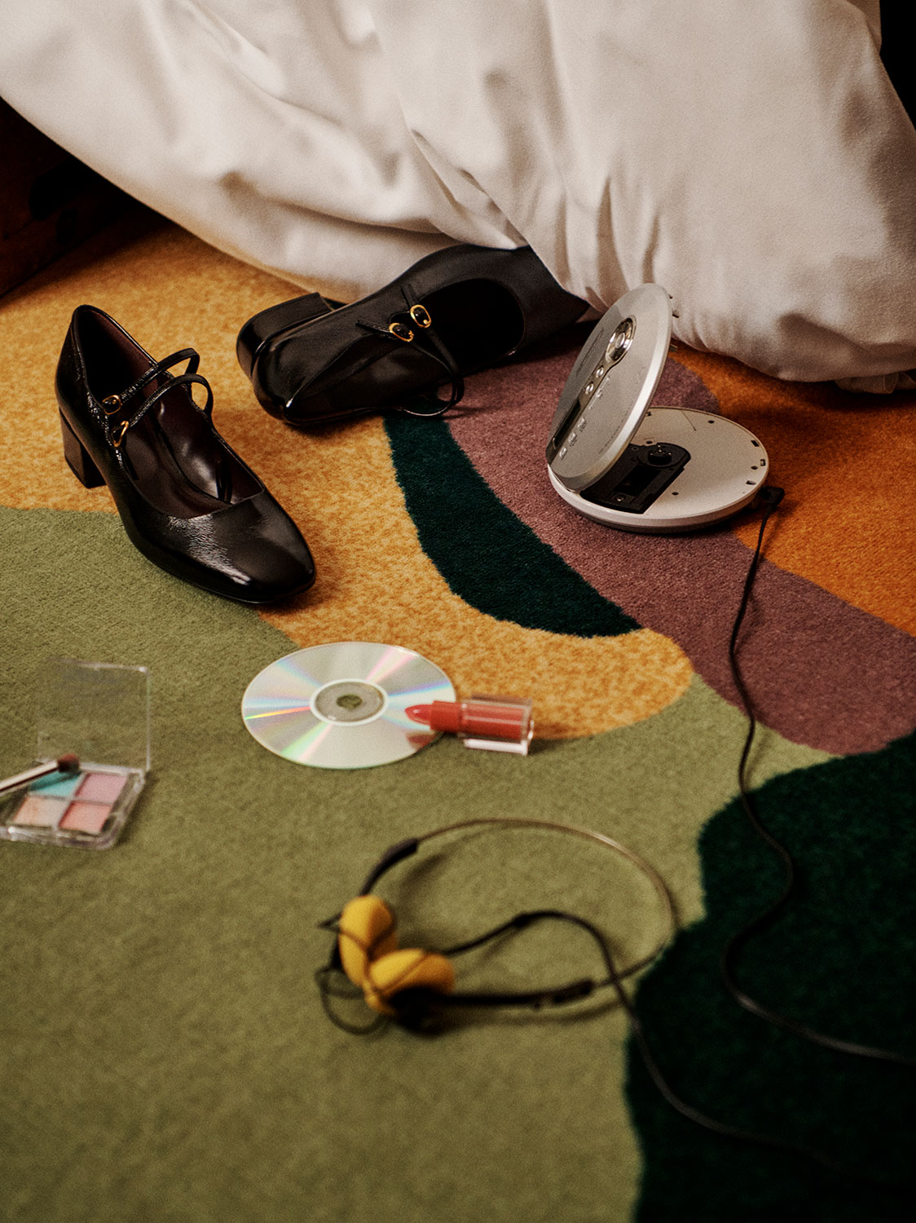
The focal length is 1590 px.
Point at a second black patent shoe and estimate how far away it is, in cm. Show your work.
Pixel: (402, 335)
Edges: (251, 379), (571, 293)
Size in pixels = √((571 − 251)² + (379 − 293)²) = 331 px
Real size ≈ 24.3 cm
Depth = focal length × real size / size in pixels = 1590 × 24.3 / 331 = 116.7 cm
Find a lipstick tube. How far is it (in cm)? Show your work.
Pixel: (482, 721)
Edges: (406, 711), (534, 728)
Size in pixels = √((534 − 406)² + (728 − 711)²) = 129 px
Real size ≈ 7.1 cm
Depth = focal length × real size / size in pixels = 1590 × 7.1 / 129 = 87.5 cm
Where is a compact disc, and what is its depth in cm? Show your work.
Pixel: (342, 704)
Edges: (242, 714), (452, 692)
Size in pixels = √((452 − 242)² + (714 − 692)²) = 211 px
Real size ≈ 12.0 cm
Depth = focal length × real size / size in pixels = 1590 × 12.0 / 211 = 90.4 cm
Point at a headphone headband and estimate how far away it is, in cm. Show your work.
Pixel: (442, 995)
Edges: (317, 973), (669, 900)
Size in pixels = √((669 − 317)² + (973 − 900)²) = 359 px
Real size ≈ 17.1 cm
Depth = focal length × real size / size in pixels = 1590 × 17.1 / 359 = 75.7 cm
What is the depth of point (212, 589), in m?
0.977
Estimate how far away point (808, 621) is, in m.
0.956
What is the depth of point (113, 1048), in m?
0.759
